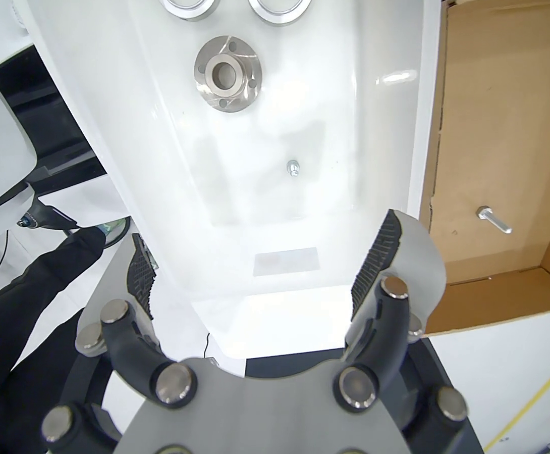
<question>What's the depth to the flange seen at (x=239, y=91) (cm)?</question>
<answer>about 19.0 centimeters</answer>
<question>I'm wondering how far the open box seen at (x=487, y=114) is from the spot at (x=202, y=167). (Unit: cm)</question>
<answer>about 27.5 centimeters</answer>
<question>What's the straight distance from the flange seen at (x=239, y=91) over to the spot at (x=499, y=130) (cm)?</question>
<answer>about 24.5 centimeters</answer>
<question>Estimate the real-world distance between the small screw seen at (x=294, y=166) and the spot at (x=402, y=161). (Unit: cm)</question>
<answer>about 10.3 centimeters</answer>
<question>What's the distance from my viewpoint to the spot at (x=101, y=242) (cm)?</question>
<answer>about 100.3 centimeters</answer>
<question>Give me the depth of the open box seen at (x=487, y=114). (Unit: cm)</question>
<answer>about 21.2 centimeters</answer>
